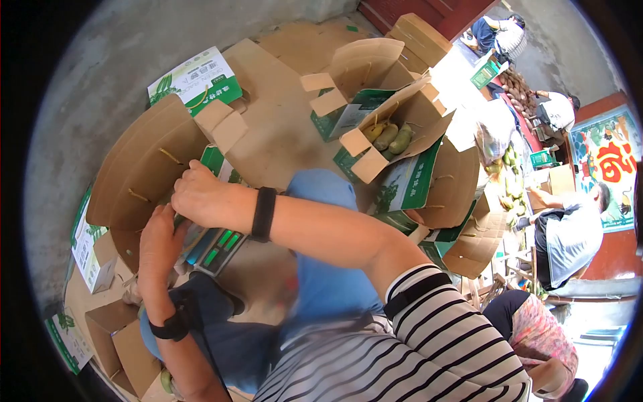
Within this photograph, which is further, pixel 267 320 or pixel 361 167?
pixel 267 320

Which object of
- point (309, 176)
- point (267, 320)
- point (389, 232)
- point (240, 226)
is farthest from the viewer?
point (267, 320)

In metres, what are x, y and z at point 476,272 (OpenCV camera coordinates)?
(0.452, 0.205, 0.531)

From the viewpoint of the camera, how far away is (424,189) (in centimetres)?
49.1

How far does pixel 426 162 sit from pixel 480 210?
39.8 cm

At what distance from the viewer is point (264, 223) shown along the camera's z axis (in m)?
0.22

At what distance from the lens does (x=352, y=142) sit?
1.597 ft

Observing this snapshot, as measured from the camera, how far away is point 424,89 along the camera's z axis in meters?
0.64

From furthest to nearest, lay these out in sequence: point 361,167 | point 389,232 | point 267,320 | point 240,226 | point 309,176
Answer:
point 267,320
point 361,167
point 309,176
point 389,232
point 240,226

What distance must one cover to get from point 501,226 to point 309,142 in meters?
0.82

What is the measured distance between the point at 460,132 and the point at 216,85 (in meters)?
1.31

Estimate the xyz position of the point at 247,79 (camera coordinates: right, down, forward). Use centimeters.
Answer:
(-40.7, -59.3, 74.7)

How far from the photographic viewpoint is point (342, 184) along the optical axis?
30.5 cm

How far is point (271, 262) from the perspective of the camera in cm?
69.8

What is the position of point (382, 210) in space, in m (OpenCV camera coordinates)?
(0.150, 0.004, 0.667)

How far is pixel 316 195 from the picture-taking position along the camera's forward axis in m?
0.28

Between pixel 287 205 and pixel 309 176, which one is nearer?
pixel 287 205

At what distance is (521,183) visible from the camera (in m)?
1.10

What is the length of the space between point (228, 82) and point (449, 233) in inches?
35.69

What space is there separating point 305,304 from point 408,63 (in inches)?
40.24

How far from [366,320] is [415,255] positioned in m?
0.21

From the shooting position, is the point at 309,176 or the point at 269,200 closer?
the point at 269,200

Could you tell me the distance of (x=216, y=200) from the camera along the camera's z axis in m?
0.21
